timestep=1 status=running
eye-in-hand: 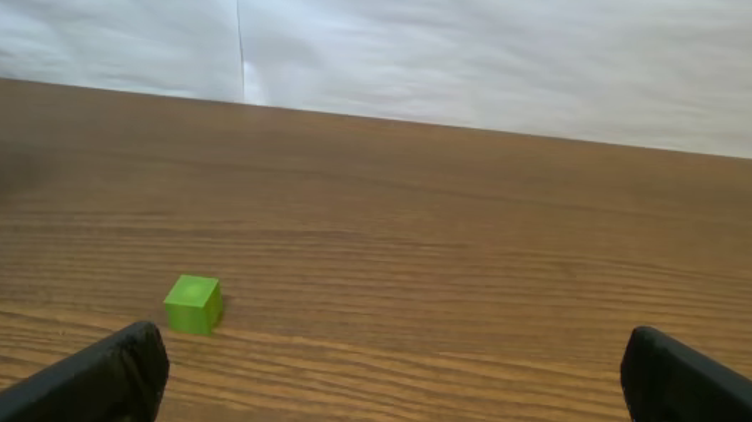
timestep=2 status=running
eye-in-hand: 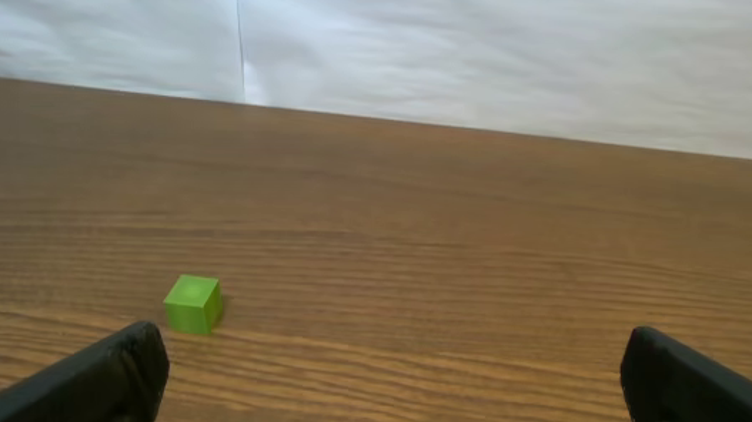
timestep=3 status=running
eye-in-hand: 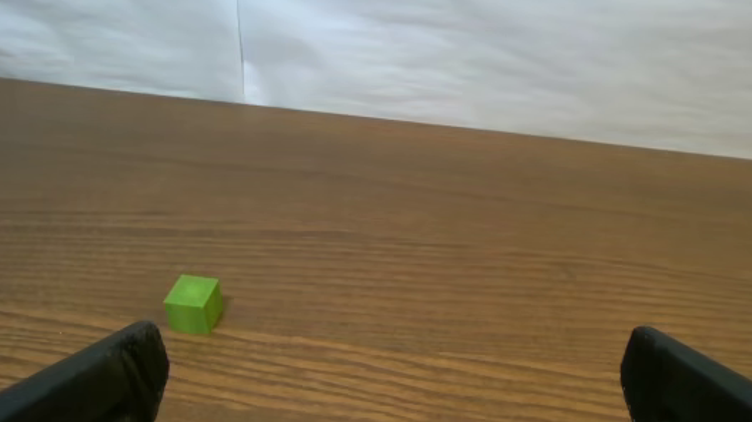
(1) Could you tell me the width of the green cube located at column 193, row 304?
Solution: ~3.6 centimeters.
